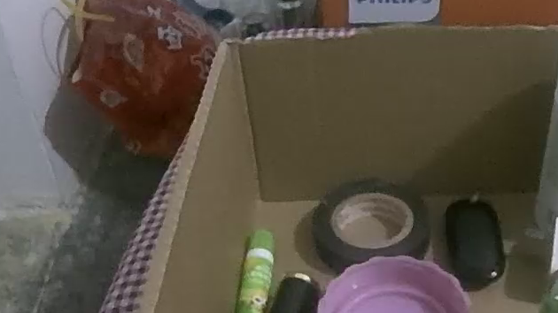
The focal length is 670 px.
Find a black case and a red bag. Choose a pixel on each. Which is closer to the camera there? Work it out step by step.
Black case: at (474, 243), depth ≈ 34.9 cm
Red bag: at (135, 60), depth ≈ 95.1 cm
Compare the depths: 34.9 < 95.1
Closer to the camera: black case
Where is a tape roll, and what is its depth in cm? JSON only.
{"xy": [370, 234], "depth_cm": 36.4}
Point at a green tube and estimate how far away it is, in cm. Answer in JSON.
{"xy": [257, 281], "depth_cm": 33.1}
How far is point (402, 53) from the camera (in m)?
0.34
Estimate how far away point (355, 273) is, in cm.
32.3
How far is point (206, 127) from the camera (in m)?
0.27
